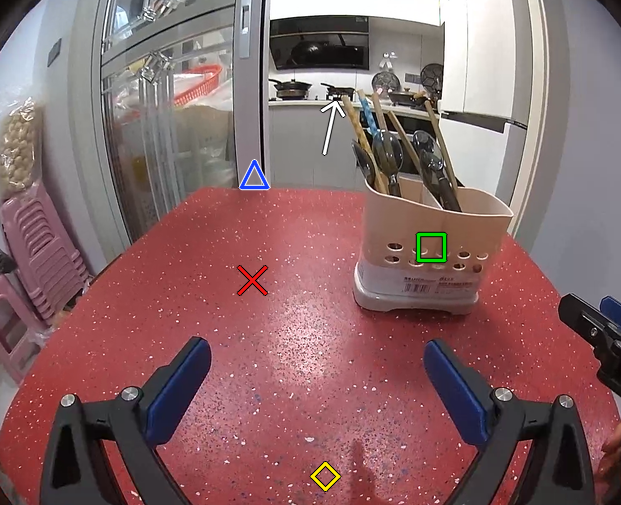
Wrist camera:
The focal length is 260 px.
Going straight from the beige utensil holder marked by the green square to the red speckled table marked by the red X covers 21.2 centimeters.
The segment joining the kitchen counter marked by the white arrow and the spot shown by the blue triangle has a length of 143.3 centimeters.
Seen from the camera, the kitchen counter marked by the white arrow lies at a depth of 166.5 centimeters.
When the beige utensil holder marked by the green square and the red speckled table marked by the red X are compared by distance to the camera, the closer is the beige utensil holder.
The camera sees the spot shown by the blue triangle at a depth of 61.4 centimeters.
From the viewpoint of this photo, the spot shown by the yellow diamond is 12.9 centimeters away.
